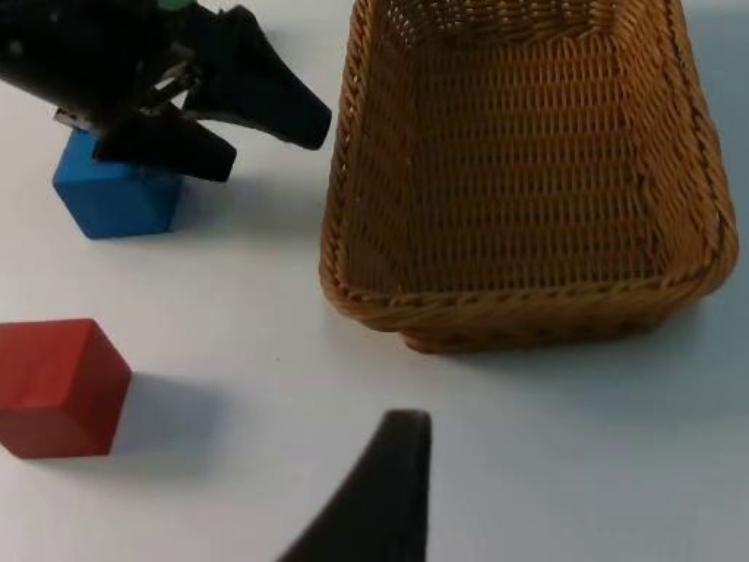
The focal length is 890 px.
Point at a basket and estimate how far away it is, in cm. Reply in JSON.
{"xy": [511, 299], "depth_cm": 40.0}
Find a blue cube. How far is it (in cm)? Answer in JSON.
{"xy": [119, 199], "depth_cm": 51.6}
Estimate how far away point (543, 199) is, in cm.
52.2
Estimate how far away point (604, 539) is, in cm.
39.2
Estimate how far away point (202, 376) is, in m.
0.47
